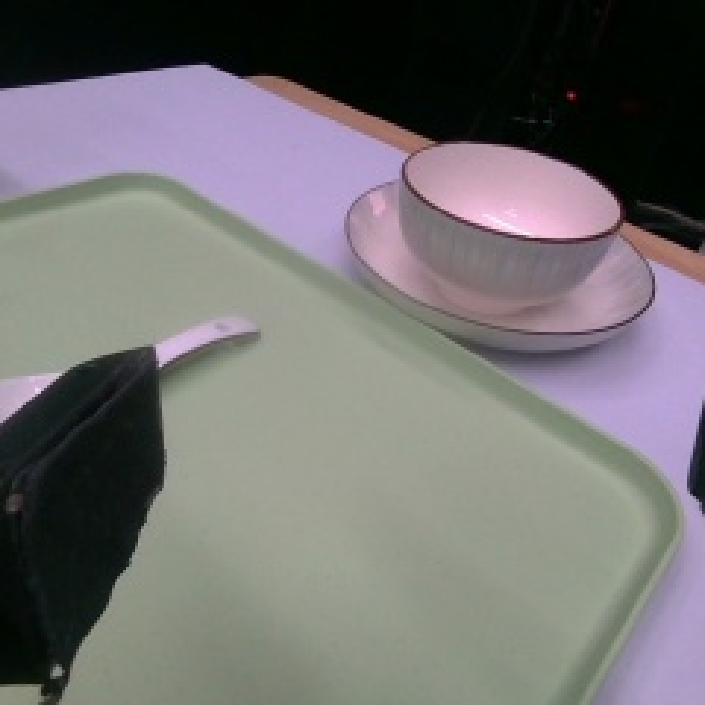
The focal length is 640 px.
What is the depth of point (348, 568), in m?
0.22
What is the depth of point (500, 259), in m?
0.30
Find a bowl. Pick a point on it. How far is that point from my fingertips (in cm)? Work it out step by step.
Where the fingertips would meet: pixel (413, 389), depth ≈ 11.2 cm
Bowl: pixel (503, 257), depth ≈ 29.7 cm
Ahead = object depth - fingertip depth = 29.7 - 11.2 = 18.5 cm
Right of the fingertips ≈ 5.7 cm
Down from the fingertips ≈ -5.1 cm
Distance = √(ahead² + right² + down²) = √(18.5² + 5.7² + (-5.1)²) = 20.0 cm
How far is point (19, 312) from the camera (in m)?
0.30
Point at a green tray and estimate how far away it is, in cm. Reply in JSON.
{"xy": [409, 541], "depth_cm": 23.3}
